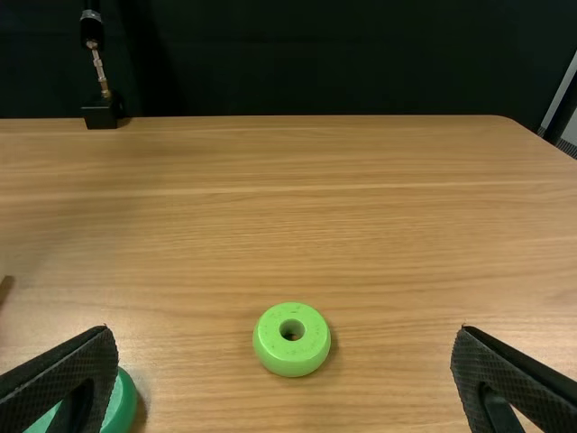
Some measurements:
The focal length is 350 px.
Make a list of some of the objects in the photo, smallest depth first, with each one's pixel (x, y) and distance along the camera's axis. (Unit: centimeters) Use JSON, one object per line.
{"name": "teal green round object", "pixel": [120, 413], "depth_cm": 19.5}
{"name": "teal green round object", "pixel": [291, 339], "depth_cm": 24.7}
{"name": "black metal stand", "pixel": [105, 110], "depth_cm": 53.1}

